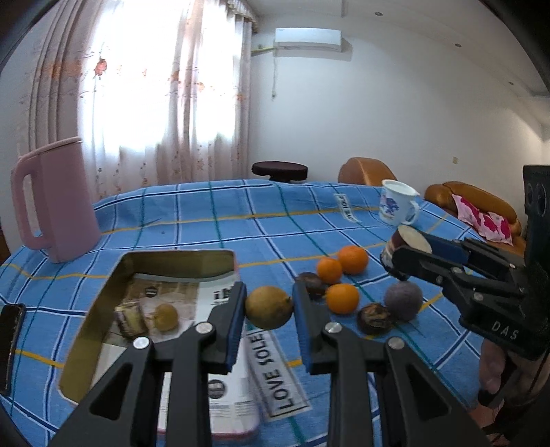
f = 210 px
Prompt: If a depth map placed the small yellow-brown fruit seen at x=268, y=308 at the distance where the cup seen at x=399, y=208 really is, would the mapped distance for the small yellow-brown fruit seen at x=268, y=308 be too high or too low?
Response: too high

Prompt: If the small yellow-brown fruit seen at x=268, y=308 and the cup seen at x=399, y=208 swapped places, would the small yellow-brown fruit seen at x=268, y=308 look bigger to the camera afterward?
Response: no

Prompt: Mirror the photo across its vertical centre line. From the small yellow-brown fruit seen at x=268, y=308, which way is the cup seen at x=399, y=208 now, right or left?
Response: left

